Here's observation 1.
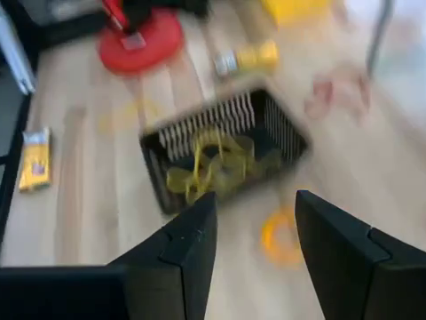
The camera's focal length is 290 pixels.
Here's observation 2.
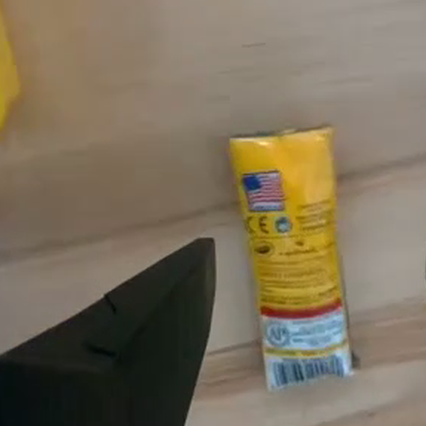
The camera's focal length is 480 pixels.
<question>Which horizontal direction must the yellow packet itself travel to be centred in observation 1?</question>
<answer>Right.</answer>
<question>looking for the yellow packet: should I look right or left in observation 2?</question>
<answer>Right.</answer>
